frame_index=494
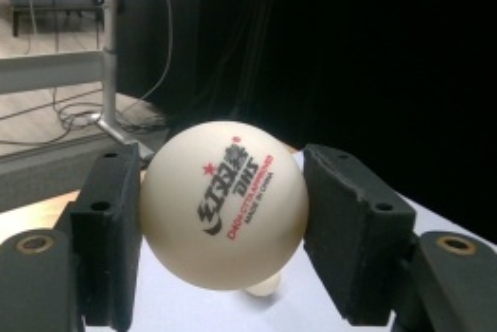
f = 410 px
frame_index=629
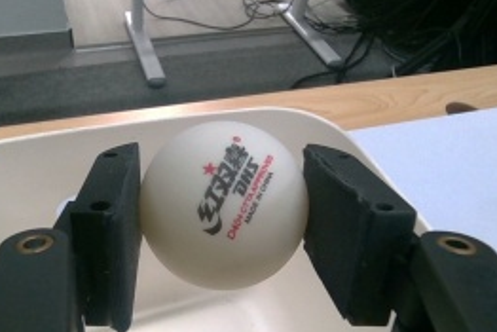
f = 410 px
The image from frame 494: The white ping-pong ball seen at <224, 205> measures 43 mm across.
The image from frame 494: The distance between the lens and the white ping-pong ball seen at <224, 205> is 100 mm.
